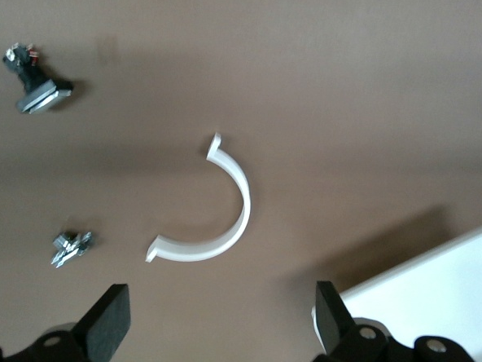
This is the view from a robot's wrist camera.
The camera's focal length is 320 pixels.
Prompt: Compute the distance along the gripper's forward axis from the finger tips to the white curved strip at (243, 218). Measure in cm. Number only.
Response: 25

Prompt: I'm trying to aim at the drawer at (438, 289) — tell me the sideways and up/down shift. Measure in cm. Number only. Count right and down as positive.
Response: 27, 12

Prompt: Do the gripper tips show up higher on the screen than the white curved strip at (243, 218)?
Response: No

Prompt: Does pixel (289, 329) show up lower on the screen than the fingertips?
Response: Yes

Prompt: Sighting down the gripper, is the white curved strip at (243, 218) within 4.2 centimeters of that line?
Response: Yes

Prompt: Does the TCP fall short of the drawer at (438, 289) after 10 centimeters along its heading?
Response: Yes

